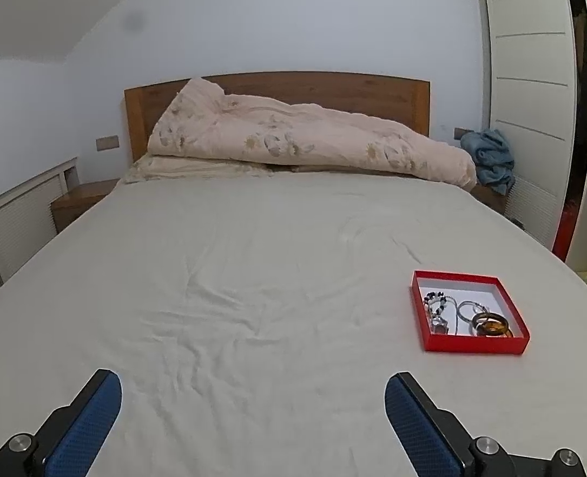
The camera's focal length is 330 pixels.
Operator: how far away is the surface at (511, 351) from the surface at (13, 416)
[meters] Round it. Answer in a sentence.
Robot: The vector from the surface at (13, 416) to the surface at (511, 351) has a length of 0.8 m.
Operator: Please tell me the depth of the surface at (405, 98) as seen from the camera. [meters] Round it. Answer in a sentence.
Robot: The surface at (405, 98) has a depth from the camera of 1.8 m.
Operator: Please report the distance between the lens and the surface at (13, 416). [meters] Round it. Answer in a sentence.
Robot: Measured from the camera, the surface at (13, 416) is 0.3 m away.
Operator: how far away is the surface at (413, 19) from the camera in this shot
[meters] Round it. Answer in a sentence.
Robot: Seen from the camera, the surface at (413, 19) lies at a depth of 1.6 m.
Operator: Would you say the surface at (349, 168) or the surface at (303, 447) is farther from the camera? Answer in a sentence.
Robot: Of the surface at (349, 168) and the surface at (303, 447), the camera is farther from the surface at (349, 168).
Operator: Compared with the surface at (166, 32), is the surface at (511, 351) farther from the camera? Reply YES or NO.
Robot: NO.
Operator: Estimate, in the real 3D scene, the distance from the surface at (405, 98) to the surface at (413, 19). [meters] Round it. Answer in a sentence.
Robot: distance from the surface at (405, 98) to the surface at (413, 19) is roughly 0.5 m
